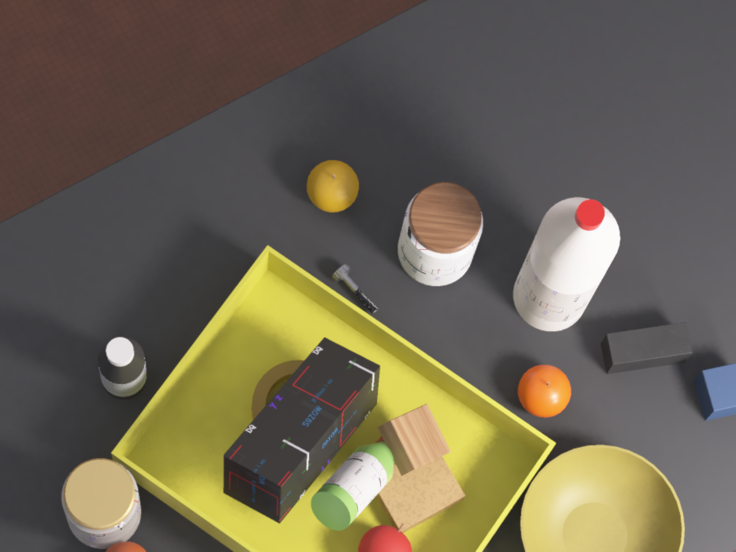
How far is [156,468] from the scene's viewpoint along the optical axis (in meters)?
2.617

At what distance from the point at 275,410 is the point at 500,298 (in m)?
0.345

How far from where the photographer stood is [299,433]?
2.491 m

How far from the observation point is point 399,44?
9.159 ft

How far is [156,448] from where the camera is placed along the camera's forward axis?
8.610 ft

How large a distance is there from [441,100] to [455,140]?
5.4 cm

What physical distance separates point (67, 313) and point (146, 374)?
12.5cm

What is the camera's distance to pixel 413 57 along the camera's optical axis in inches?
109.77

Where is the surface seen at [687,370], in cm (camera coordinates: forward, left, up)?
(269.5, -37.7, -11.2)

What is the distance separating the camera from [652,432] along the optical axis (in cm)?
267.0

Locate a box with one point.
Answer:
(300,429)

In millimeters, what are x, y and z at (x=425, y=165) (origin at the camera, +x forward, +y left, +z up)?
(2748, -70, 133)

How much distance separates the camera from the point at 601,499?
263.8 centimetres

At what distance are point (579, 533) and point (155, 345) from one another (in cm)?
53.8

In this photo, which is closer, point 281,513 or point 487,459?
point 281,513

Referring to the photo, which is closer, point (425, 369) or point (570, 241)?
point (570, 241)

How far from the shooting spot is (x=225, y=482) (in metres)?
2.499
